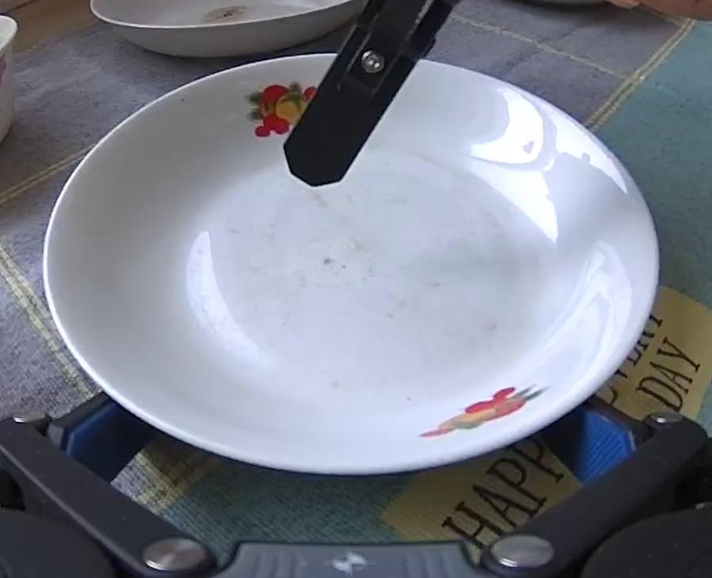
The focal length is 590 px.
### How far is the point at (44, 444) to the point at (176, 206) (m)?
0.125

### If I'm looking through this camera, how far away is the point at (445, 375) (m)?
0.157

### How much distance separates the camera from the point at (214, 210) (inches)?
8.0

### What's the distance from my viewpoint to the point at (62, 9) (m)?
0.383

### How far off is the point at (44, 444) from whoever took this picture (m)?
0.084

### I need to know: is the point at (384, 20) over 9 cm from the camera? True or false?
True.

